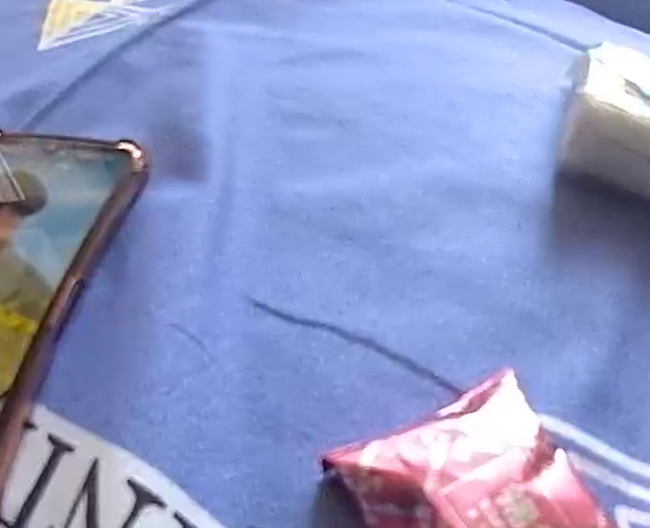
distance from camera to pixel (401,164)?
21.8 centimetres or so.
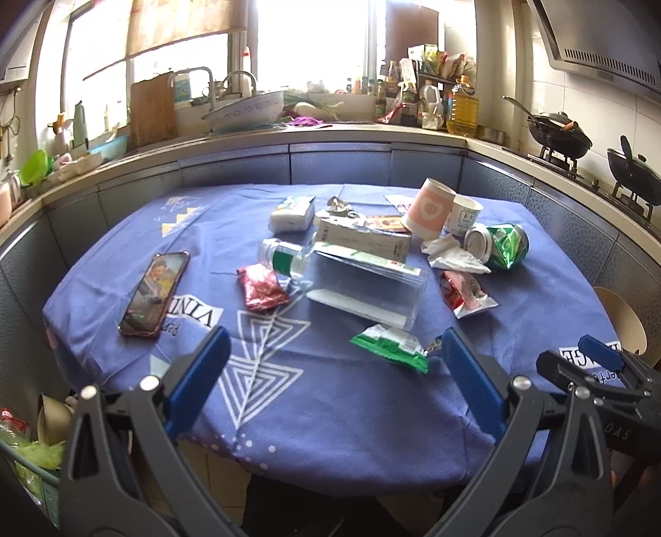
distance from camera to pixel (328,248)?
27.0 centimetres or so.
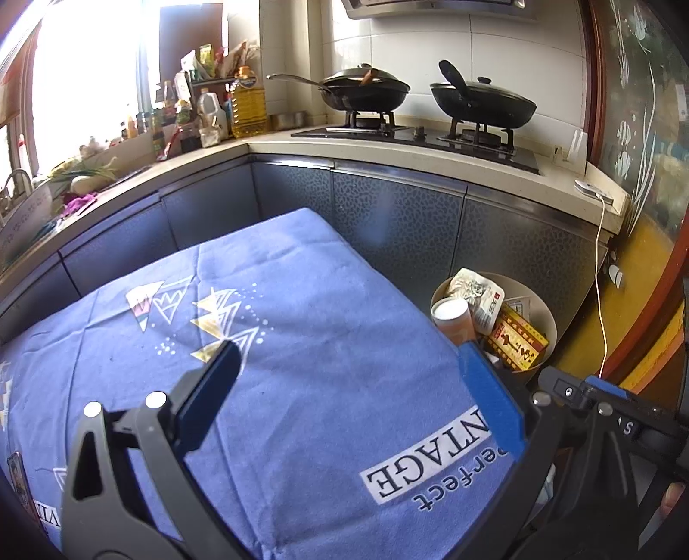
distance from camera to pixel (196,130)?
91.2 centimetres or so.
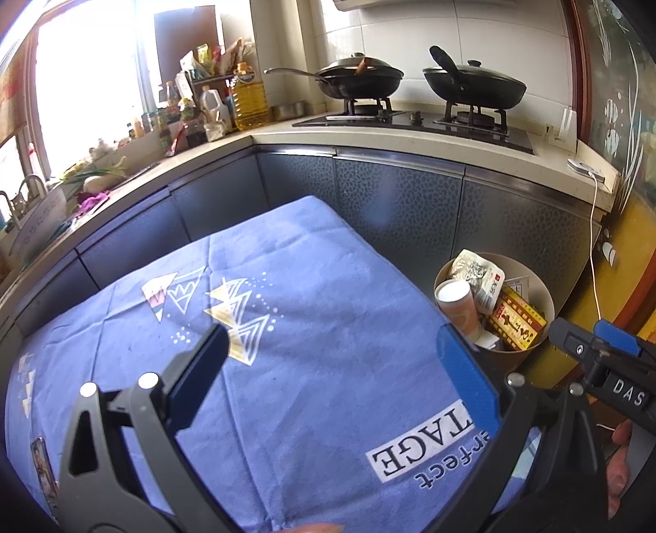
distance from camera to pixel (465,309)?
31.0 centimetres or so.
